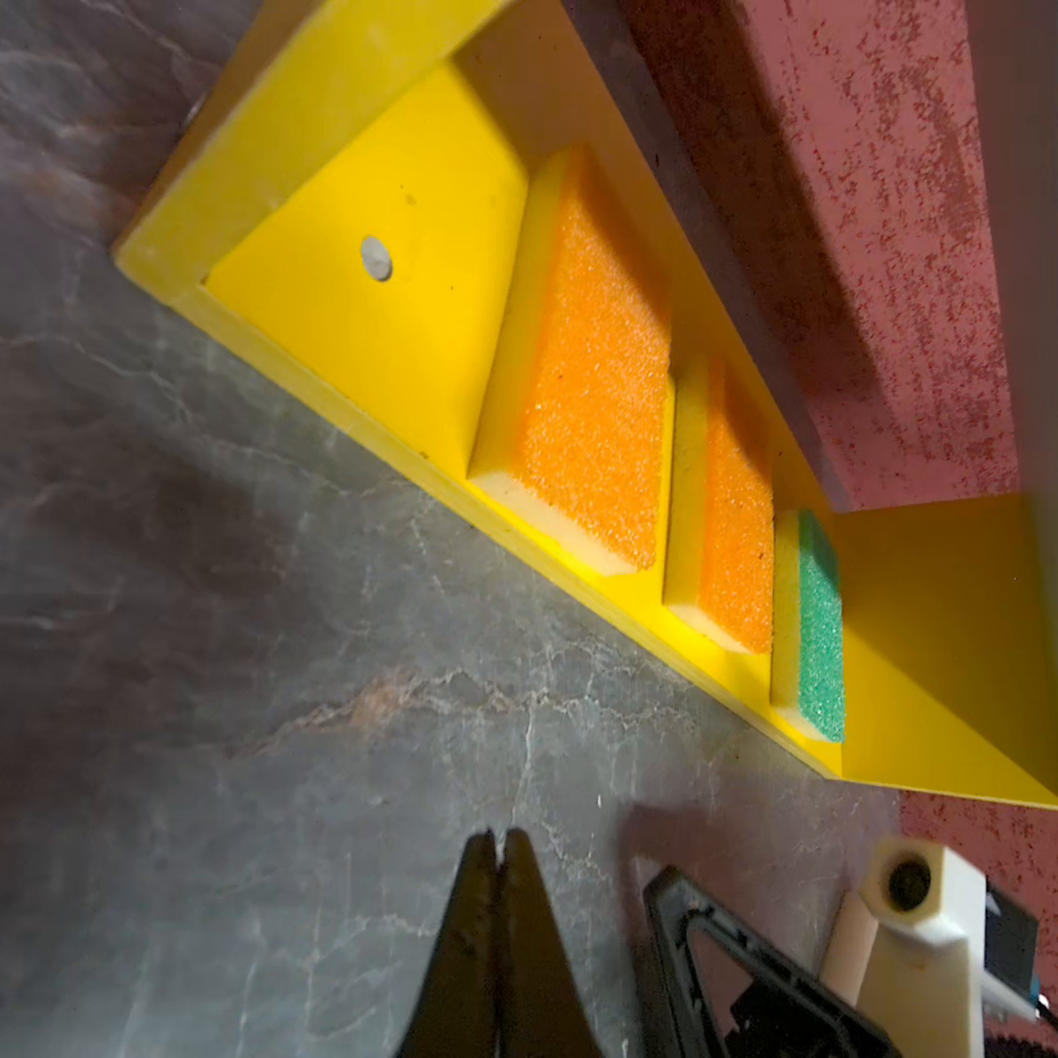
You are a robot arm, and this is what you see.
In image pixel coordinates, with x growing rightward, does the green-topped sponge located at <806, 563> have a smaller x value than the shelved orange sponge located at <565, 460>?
no
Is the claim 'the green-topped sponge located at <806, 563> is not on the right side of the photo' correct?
no
